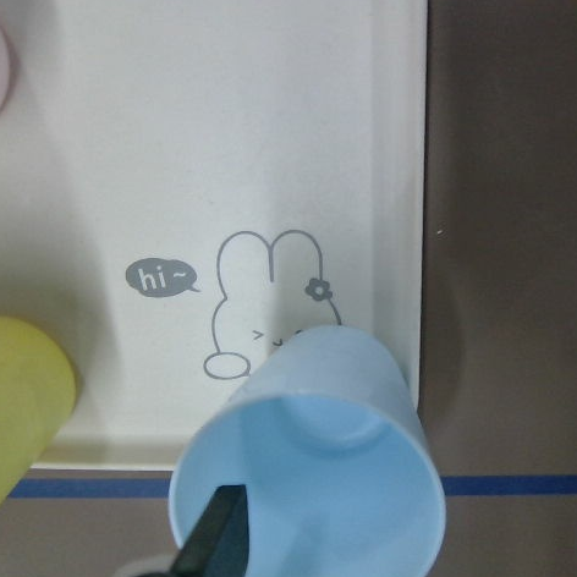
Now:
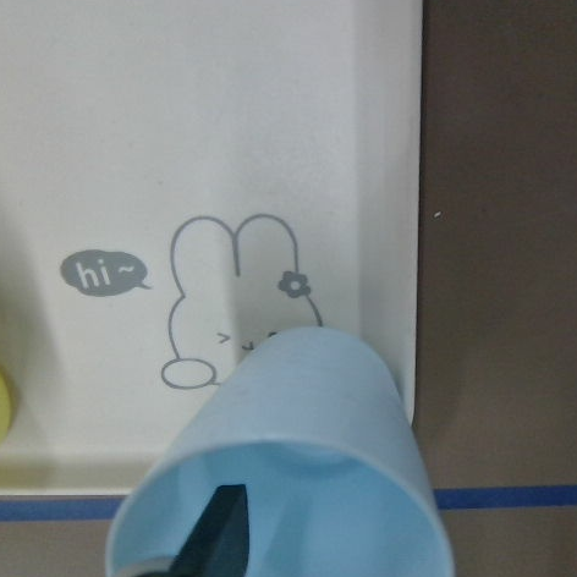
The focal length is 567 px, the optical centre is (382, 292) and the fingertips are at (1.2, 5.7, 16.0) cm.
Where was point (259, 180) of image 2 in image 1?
[292, 201]
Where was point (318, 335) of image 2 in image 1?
[337, 332]
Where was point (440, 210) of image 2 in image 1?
[442, 229]
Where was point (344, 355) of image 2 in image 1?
[359, 345]
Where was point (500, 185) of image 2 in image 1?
[492, 207]
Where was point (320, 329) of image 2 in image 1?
[339, 327]
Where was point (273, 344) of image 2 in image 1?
[299, 339]
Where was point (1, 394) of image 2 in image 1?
[70, 379]
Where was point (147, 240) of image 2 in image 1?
[198, 250]
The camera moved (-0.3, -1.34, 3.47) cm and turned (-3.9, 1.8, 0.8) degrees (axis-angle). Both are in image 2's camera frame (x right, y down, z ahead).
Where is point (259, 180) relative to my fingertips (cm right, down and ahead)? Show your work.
Match in image 1: (292, 201)
Lens distortion: small
Corrected for the turn = (292, 201) rotated by (3.9, -1.8, -0.8) degrees = (271, 162)
Disparity in y = 162 - 180 = -18 px
Pixels from centre = 162 - 292 = -130 px
Depth = (focal length * move down - pixels from centre * move ahead) / disparity = (567 * (-1.34) - (-130) * 3.47) / (-18) = (-759.78 - (-451.1)) / (-18) = -308.68 / (-18) = 17.1 cm
Right of the camera = (x - centre x) * depth / focal length = (259 - 382) * 17.1 / 567 = -3.7 cm
Down from the camera = (y - centre y) * depth / focal length = (180 - 292) * 17.1 / 567 = -3.4 cm
Offset = (right, down, depth) - fingertips = (-3.7, -3.4, 17.1) - (1.2, 5.7, 16.0) = (-4.9, -9.1, 1.1) cm
Would the fingertips close on that exact spot? no
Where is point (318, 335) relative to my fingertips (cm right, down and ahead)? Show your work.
Match in image 1: (337, 332)
Lens distortion: small
Corrected for the turn = (337, 332) rotated by (3.9, -1.8, -0.8) degrees = (319, 294)
Disparity in y = 294 - 335 = -41 px
Pixels from centre = 294 - 292 = 2 px
Depth = (focal length * move down - pixels from centre * move ahead) / disparity = (567 * (-1.34) - 2 * 3.47) / (-41) = (-759.78 - 6.94) / (-41) = -766.72 / (-41) = 18.7 cm
Right of the camera = (x - centre x) * depth / focal length = (318 - 382) * 18.7 / 567 = -2.1 cm
Down from the camera = (y - centre y) * depth / focal length = (335 - 292) * 18.7 / 567 = 1.4 cm
Offset = (right, down, depth) - fingertips = (-2.1, 1.4, 18.7) - (1.2, 5.7, 16.0) = (-3.3, -4.3, 2.7) cm
Would the fingertips close on that exact spot? no
